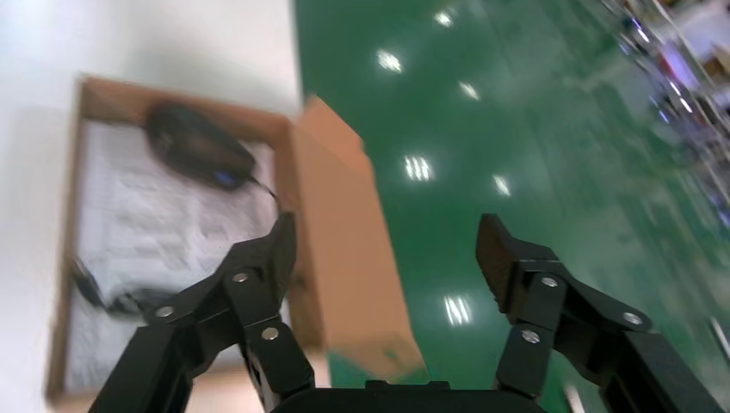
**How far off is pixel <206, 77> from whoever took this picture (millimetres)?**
399 mm

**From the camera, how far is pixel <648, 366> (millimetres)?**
81 mm

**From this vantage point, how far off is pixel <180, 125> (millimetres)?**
309 mm

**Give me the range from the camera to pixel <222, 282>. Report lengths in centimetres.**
11 cm

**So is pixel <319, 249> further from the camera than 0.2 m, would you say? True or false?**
True

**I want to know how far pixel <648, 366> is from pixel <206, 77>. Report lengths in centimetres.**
43 cm

